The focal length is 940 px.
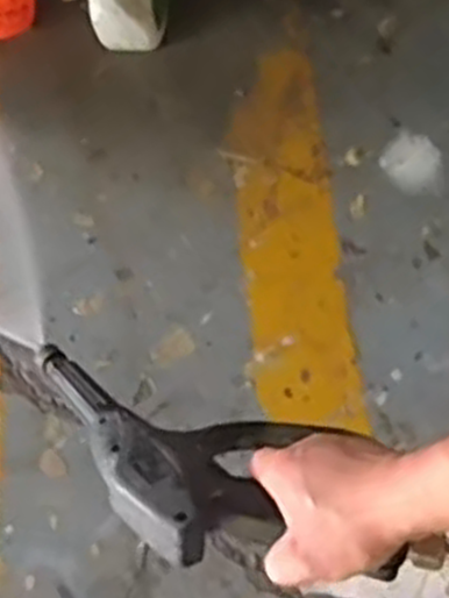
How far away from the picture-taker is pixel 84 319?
147.8 centimetres

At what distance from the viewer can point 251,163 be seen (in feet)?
4.875

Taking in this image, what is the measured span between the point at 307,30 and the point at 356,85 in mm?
121

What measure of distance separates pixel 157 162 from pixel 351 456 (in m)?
0.980

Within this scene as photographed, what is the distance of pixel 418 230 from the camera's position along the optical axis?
1453 millimetres

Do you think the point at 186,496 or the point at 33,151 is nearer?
the point at 186,496

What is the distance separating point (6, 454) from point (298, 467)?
3.014 feet

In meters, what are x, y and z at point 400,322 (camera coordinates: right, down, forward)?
(0.263, 0.034, 1.423)

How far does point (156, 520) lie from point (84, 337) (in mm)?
886

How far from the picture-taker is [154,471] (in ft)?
2.077

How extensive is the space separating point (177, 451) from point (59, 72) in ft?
3.439

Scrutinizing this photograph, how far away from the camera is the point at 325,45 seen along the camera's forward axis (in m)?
1.514

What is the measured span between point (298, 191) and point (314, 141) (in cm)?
9.0

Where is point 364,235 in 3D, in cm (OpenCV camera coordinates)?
(21.6, -9.9, 145.1)

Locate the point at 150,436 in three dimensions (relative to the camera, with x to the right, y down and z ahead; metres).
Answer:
(-0.052, 0.096, 0.671)

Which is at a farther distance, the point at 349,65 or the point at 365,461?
the point at 349,65

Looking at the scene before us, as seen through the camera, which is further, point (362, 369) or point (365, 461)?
point (362, 369)

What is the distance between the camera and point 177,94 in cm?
153.3

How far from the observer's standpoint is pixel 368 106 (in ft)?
4.910

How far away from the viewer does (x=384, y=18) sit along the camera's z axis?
5.044 feet

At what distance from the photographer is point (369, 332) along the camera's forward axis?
142.0 centimetres
